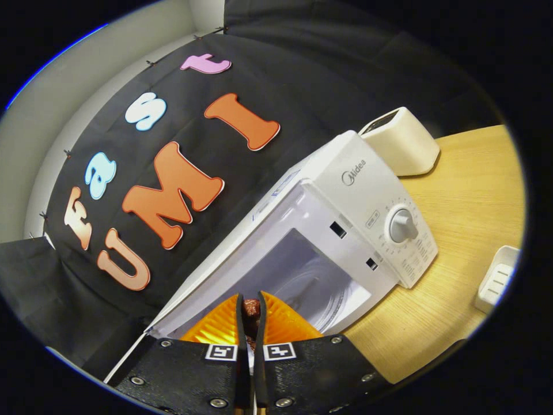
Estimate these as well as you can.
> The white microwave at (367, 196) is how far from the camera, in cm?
16.3 cm
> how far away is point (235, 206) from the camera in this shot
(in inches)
26.8 in
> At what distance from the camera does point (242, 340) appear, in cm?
6.7 cm
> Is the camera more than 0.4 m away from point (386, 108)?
yes
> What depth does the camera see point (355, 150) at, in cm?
16.1 cm
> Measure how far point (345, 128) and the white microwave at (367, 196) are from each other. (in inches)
29.2 in
